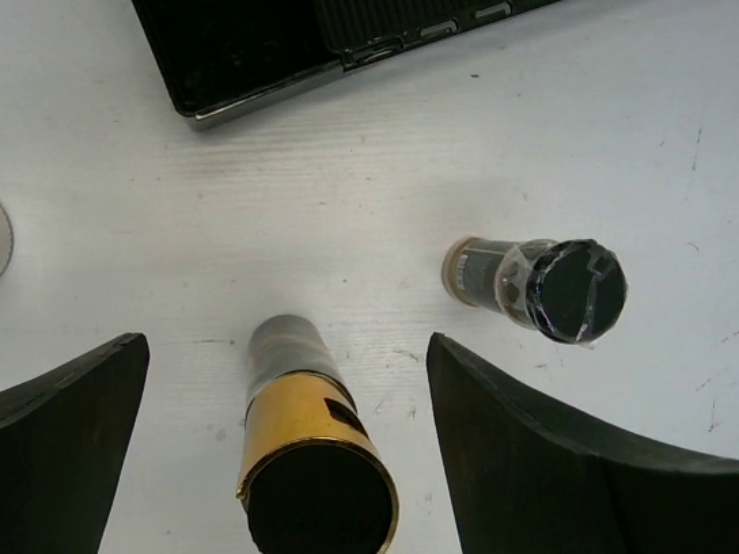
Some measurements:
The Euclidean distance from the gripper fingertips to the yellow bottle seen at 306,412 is 0.019 m.
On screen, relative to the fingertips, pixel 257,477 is lower.
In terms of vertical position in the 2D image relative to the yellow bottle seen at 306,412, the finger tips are further up.
